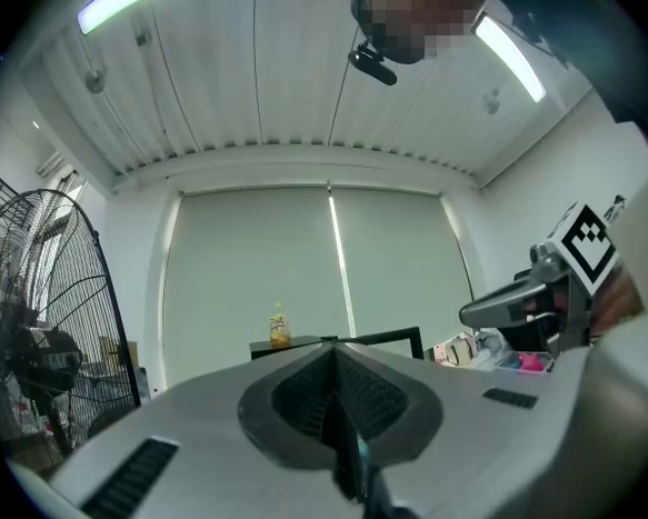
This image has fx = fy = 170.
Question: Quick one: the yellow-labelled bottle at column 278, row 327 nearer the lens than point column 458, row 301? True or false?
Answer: True

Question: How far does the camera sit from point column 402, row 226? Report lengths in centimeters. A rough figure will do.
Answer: The depth is 191cm.

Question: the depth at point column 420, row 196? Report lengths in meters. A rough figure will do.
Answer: Estimated at 2.16m.

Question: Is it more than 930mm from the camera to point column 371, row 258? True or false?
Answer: True

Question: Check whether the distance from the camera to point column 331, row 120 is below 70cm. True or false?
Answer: False

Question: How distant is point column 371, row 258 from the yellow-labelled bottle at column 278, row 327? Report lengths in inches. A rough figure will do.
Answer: roughly 48in

